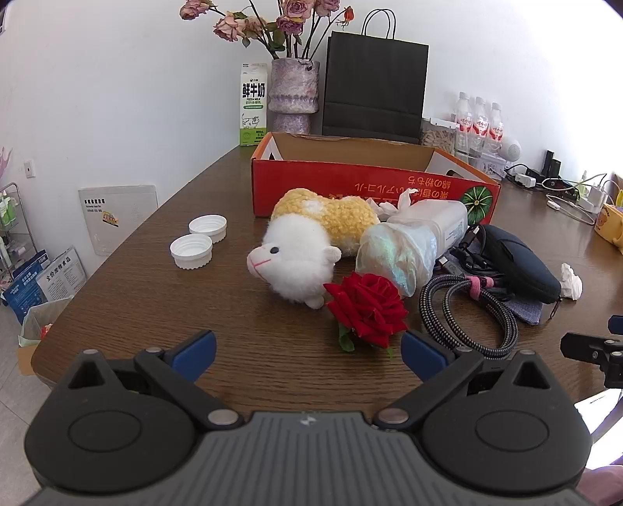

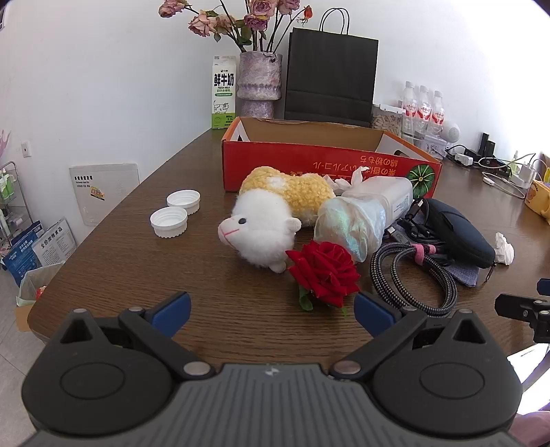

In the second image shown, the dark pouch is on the right.
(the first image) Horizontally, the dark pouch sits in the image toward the right.
